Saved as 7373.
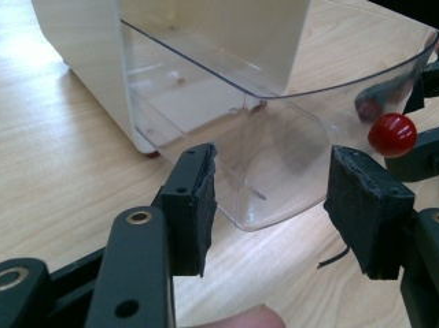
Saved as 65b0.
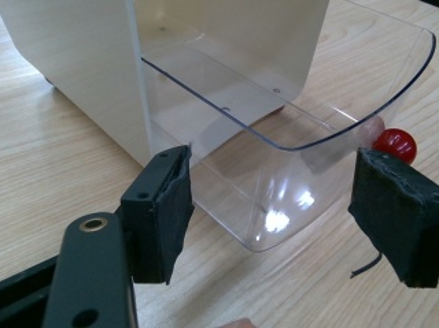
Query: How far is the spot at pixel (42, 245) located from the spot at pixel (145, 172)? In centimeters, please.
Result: Approx. 9.0 cm.
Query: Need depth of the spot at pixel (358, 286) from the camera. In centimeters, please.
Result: Approx. 13.3 cm.
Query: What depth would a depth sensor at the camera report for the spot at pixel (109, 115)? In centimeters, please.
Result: Approx. 16.8 cm.
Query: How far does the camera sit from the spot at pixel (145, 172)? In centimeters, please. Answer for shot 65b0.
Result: Approx. 8.5 cm.
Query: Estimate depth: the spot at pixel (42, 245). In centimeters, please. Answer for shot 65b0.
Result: Approx. 14.2 cm.
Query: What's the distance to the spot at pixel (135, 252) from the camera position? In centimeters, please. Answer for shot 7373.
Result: Approx. 5.9 cm.
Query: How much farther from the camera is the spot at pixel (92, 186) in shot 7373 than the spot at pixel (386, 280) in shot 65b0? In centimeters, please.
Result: 4.0 cm.
